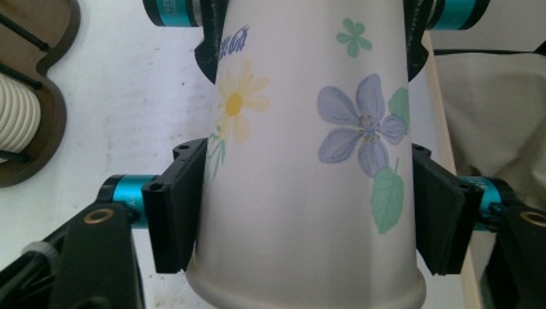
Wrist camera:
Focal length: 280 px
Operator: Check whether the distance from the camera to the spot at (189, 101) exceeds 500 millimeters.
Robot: No
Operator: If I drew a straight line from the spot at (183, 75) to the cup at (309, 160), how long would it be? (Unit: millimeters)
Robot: About 215 millimeters.
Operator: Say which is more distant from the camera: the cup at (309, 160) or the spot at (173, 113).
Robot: I'd go with the spot at (173, 113).
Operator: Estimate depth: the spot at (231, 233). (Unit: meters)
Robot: Roughly 0.061 meters.
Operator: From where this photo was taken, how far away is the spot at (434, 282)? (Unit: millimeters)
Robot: The depth is 185 millimeters.
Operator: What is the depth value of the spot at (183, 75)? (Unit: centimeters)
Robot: Looks like 24.1 centimeters.
